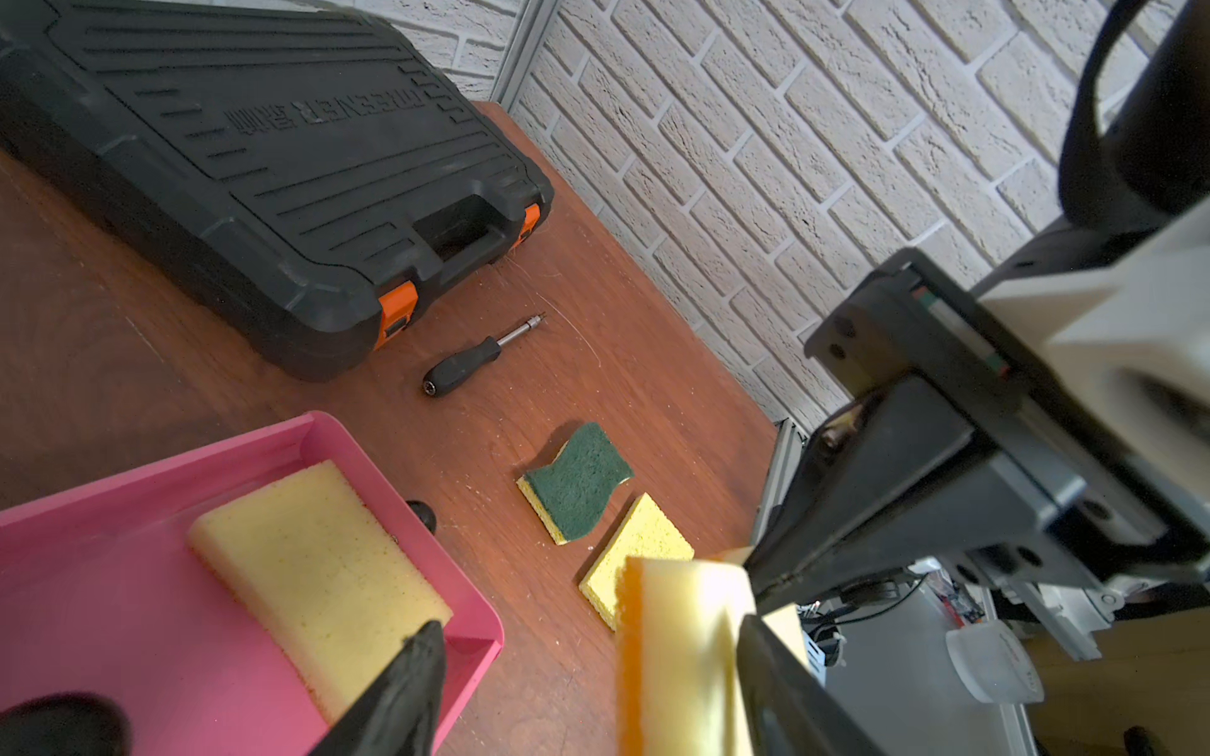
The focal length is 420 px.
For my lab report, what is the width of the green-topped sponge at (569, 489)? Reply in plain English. About 6.3 cm.
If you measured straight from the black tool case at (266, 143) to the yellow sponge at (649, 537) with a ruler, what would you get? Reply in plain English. ~42.6 cm
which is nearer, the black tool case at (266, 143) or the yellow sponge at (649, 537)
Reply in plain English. Closer: the black tool case
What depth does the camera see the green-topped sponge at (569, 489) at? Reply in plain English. Depth: 37.6 cm.
